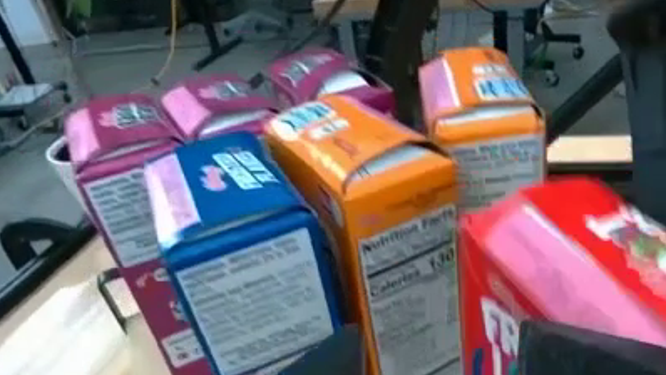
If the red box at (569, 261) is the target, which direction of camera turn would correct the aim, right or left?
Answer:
Right
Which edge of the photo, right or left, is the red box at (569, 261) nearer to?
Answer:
Right
